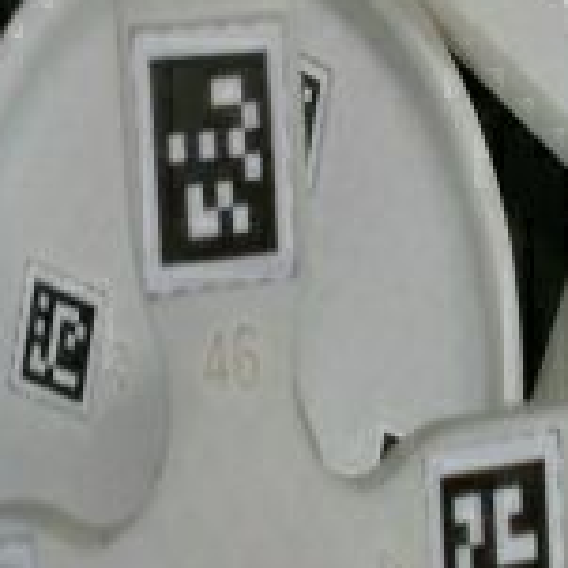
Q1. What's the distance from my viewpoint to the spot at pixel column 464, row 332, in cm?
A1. 21.8

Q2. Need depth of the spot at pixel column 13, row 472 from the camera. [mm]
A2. 207

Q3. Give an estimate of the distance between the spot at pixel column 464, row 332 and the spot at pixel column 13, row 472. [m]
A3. 0.161

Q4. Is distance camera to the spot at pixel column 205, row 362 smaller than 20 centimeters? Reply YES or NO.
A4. YES.

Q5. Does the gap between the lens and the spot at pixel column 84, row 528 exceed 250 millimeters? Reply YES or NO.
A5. NO.

